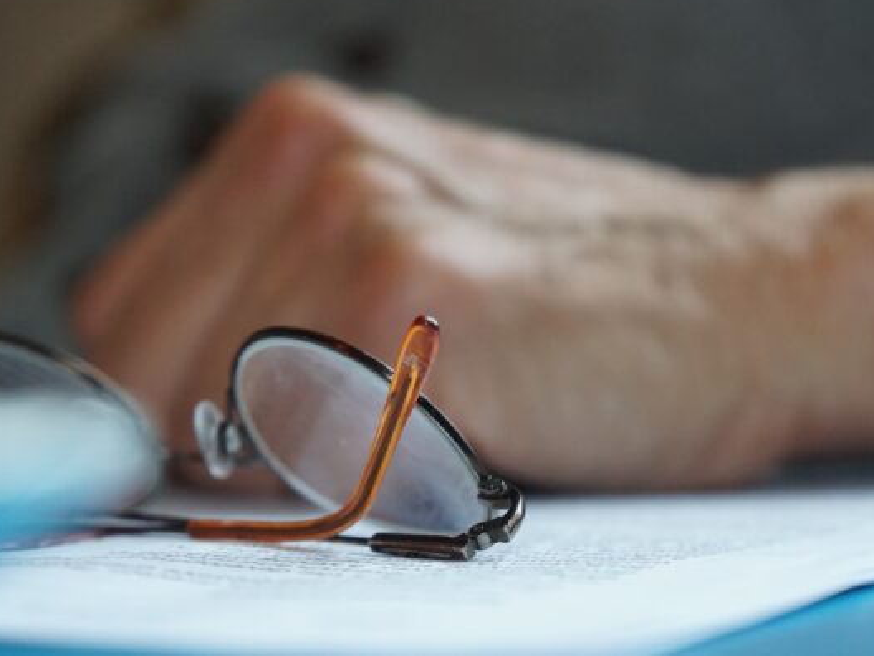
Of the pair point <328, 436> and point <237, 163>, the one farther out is point <237, 163>.
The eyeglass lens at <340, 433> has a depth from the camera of 31 centimetres.
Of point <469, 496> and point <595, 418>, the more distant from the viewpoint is point <595, 418>.
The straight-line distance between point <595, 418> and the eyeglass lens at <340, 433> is 6 centimetres.
